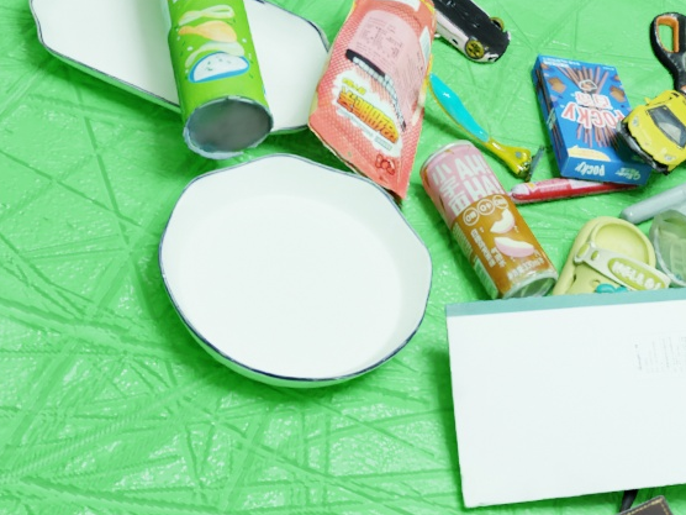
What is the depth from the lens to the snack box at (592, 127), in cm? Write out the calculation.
Edges: (537, 57), (646, 183)
Physical size across the line of sight ≈ 15.8 cm
Apparent size = √((646 - 537)² + (183 - 57)²) = 167 px
Focal length ≈ 1130 px
Depth = focal length × physical size / apparent size = 1130 × 15.8 / 167 = 106.9 cm
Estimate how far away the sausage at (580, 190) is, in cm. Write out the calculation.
Edges: (512, 200), (635, 185)
Physical size across the line of sight ≈ 11.3 cm
Apparent size = √((635 - 512)² + (200 - 185)²) = 124 px
Depth = focal length × physical size / apparent size = 1130 × 11.3 / 124 = 103.0 cm
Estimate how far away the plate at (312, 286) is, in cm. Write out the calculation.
Edges: (159, 270), (431, 270)
Physical size across the line of sight ≈ 20.7 cm
Apparent size = 431 - 159 = 272 px
Depth = focal length × physical size / apparent size = 1130 × 20.7 / 272 = 86.0 cm
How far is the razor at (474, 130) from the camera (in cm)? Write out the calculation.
Edges: (428, 82), (538, 159)
Physical size across the line of sight ≈ 12.2 cm
Apparent size = √((538 - 428)² + (159 - 82)²) = 134 px
Depth = focal length × physical size / apparent size = 1130 × 12.2 / 134 = 102.9 cm
